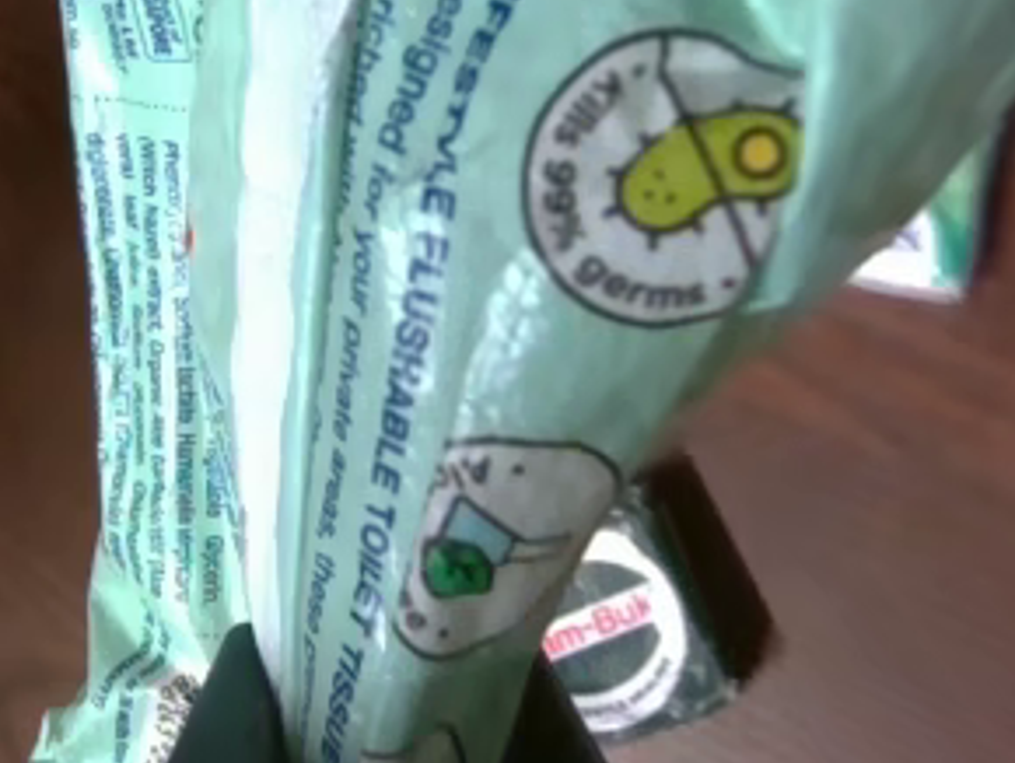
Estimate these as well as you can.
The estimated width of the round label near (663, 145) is 0.5 inches.
